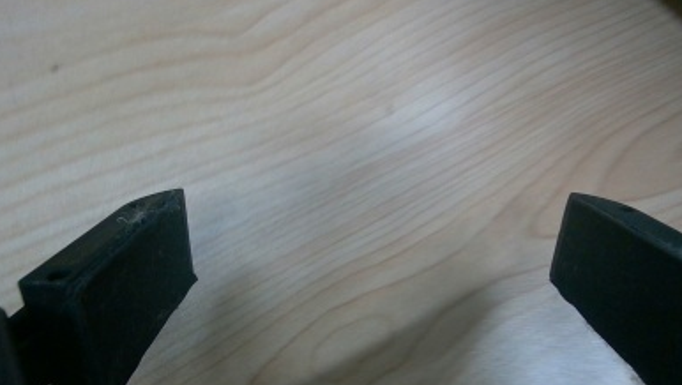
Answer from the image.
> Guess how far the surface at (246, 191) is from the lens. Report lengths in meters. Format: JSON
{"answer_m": 0.123}
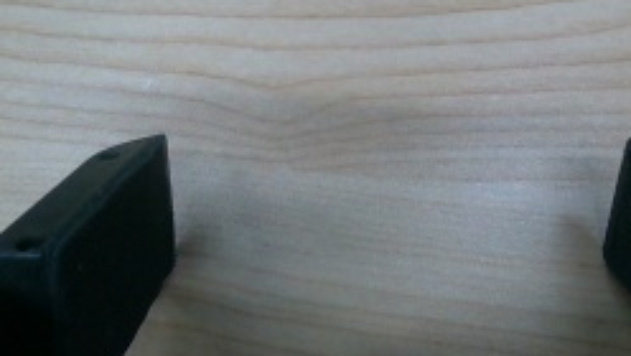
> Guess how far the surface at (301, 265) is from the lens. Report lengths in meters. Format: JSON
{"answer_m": 0.102}
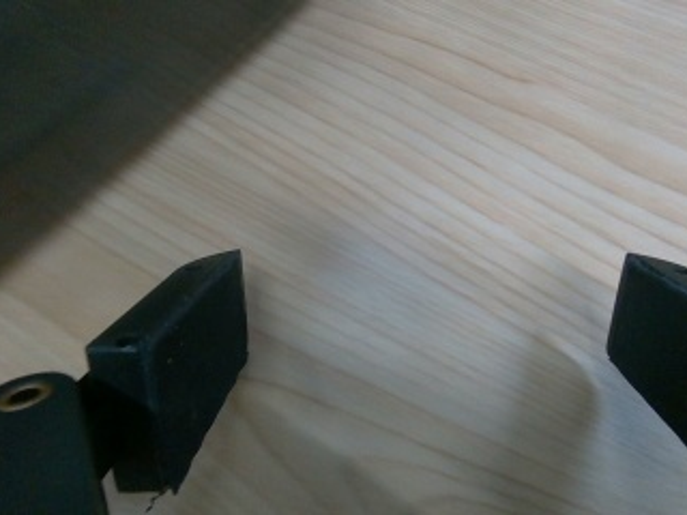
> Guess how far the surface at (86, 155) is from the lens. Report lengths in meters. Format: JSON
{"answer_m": 0.132}
